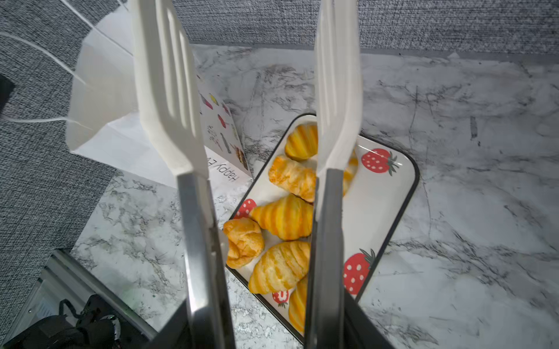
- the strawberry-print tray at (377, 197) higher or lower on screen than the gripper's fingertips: higher
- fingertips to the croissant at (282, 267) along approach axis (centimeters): 15.7
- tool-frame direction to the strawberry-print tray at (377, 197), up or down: down
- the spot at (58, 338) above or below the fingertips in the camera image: below
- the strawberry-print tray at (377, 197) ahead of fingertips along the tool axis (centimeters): 24.4
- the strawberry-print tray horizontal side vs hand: right
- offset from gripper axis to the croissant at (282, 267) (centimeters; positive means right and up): (1.0, -18.7)
